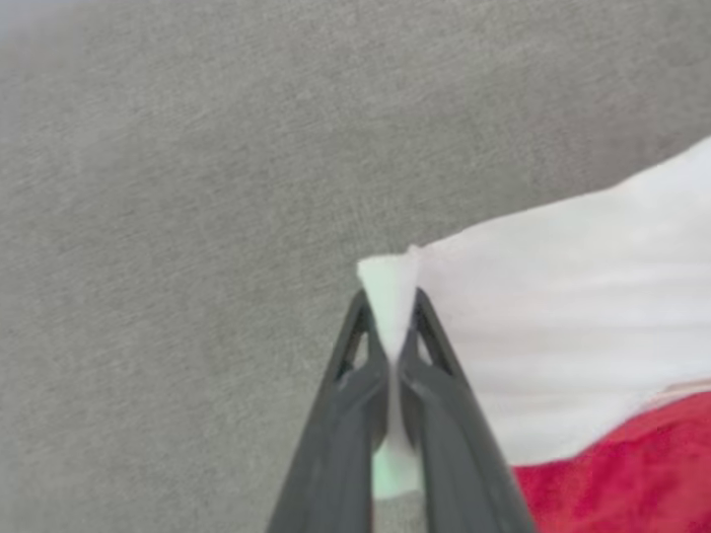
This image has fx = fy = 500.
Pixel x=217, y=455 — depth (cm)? 21.6
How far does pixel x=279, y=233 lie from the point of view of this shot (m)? 0.211
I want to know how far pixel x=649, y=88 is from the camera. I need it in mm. 183
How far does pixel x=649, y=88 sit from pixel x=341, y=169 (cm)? 12.7
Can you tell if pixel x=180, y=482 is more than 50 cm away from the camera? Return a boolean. False
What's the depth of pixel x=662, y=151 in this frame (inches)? 7.1
